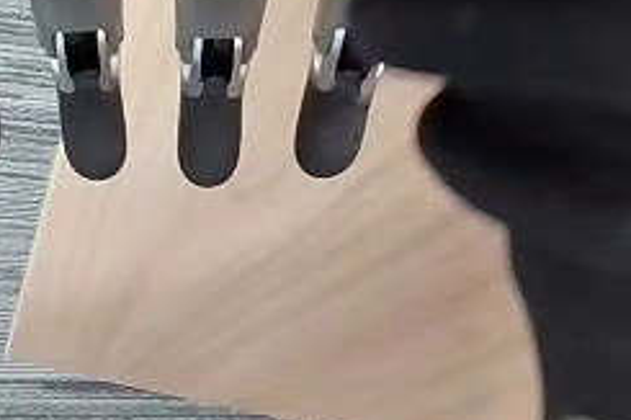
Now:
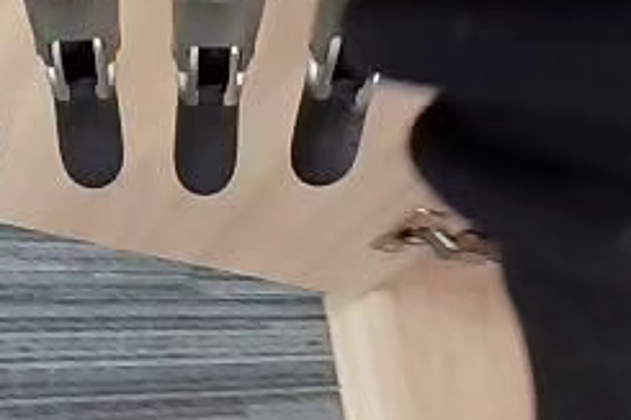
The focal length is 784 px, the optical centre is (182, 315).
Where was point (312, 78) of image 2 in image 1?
on the gripper
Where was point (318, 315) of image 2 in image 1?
out of view
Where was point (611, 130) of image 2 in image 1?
on the gripper
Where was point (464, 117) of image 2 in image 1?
on the gripper
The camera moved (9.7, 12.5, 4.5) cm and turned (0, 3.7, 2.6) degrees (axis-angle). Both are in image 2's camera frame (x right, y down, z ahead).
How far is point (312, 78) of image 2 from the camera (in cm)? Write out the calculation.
In image 1: it moves with the camera, so can't triangulate
Depth by eye ≈ 14.0 cm
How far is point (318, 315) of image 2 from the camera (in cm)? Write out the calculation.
In image 1: out of view, so can't triangulate
Depth by eye ≈ 65.7 cm
